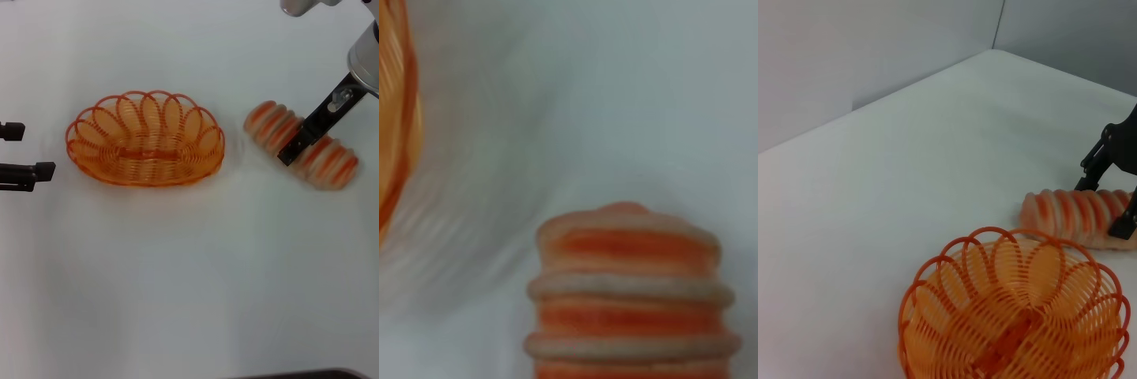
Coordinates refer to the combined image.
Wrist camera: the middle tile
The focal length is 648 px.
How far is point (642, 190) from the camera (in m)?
0.214
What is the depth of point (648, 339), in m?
0.172
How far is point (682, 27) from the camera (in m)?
0.227
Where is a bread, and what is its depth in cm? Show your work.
Position in the image: (633, 322)
Opposite edges: (536, 310), (725, 310)
Size in pixels = 725 − 536 = 189 px
True size ≈ 5.2 cm
Distance from the camera = focal length × true size ÷ size in pixels = 648 × 5.2 ÷ 189 = 17.8 cm
